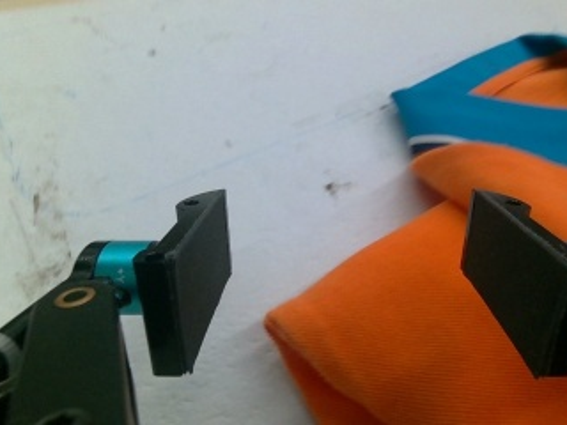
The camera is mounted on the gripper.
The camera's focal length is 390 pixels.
[request] Is the spot at (11, 280) nearer to the camera than the spot at (62, 43), or the other way round?
A) the spot at (11, 280)
B) the spot at (62, 43)
[reply] A
[request] quick q: the spot at (296, 46) under 10 cm from the cam?
A) Yes
B) No
[reply] B
[request] Of the two, the spot at (314, 156) and the spot at (546, 167), which one is farther back?
A) the spot at (314, 156)
B) the spot at (546, 167)
[reply] A
[request] Which is closer to where the photo was taken from, the spot at (107, 54) or the spot at (289, 316)?
A) the spot at (289, 316)
B) the spot at (107, 54)
[reply] A
